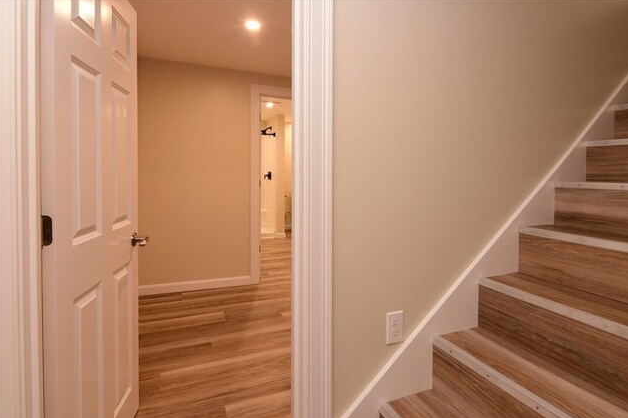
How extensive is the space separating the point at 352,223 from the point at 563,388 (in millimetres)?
873

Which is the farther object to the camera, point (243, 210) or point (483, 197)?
point (243, 210)

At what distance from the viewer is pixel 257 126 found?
158 inches

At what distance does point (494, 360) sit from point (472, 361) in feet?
0.26

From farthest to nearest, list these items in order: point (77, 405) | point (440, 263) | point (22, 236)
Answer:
point (440, 263) > point (77, 405) > point (22, 236)

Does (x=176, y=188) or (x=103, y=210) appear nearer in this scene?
(x=103, y=210)

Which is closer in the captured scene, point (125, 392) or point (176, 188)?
point (125, 392)

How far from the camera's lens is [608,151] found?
5.79 feet

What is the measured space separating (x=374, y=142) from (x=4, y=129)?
3.70ft

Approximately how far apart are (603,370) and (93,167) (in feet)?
6.22

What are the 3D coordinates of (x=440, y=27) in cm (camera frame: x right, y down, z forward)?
(53, -77, 145)

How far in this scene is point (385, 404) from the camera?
4.49 feet

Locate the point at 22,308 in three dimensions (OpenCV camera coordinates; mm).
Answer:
(-782, 267, 922)

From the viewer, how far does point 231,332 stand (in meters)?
2.77

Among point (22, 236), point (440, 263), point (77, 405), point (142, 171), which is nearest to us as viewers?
point (22, 236)

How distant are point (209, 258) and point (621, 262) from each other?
3.53 meters

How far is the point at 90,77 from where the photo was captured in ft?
4.10

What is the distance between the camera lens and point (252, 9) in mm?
2569

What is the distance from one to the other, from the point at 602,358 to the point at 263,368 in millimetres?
1775

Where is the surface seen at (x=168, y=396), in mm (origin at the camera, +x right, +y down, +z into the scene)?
(-822, 1060, 1940)

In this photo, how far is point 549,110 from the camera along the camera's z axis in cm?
175

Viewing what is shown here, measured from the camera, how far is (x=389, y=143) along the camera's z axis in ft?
4.50

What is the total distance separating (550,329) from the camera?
4.20 ft
